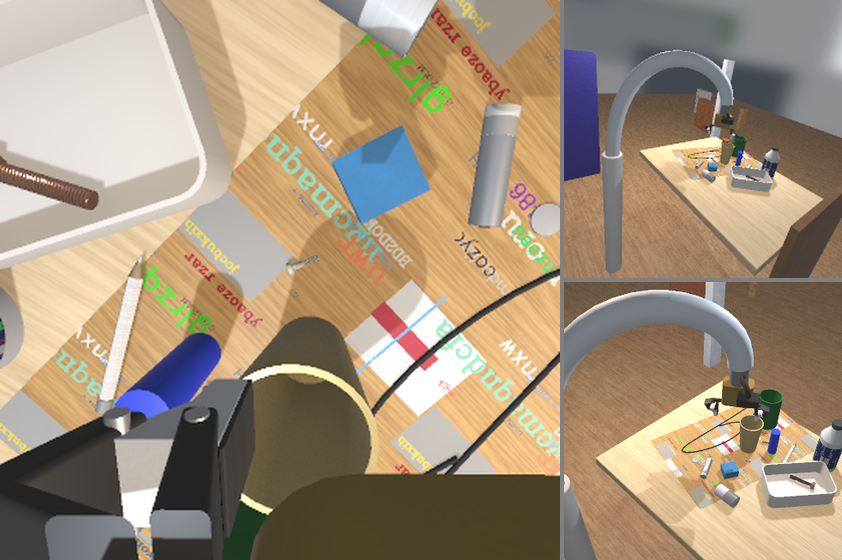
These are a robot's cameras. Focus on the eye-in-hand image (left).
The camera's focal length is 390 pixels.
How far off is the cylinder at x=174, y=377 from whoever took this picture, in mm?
203 millimeters

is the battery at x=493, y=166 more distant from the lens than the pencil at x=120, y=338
no

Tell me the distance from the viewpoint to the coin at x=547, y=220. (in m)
0.216 meters

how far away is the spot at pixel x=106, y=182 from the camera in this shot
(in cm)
24.9 centimeters

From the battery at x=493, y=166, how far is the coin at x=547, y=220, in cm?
5.2 centimeters

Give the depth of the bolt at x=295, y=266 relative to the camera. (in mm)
240 millimeters

